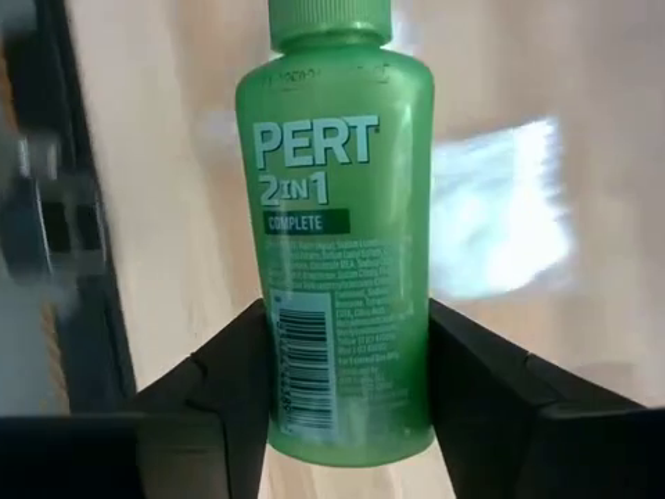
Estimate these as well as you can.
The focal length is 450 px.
Q: Which of pixel (450, 239) and pixel (107, 319) is at the greater distance from the camera?
(a) pixel (450, 239) (b) pixel (107, 319)
A: b
Q: How much more remote from the camera is pixel (655, 355) than the bright green bottle seen at (341, 237)?
(a) 0.155 m (b) 0.278 m
A: a
Q: farther from camera: pixel (378, 118) than pixel (135, 222)?
(a) Yes (b) No
A: b
Q: what depth is pixel (319, 265) at
(a) 0.025 m (b) 0.055 m (c) 0.037 m (d) 0.082 m
A: d
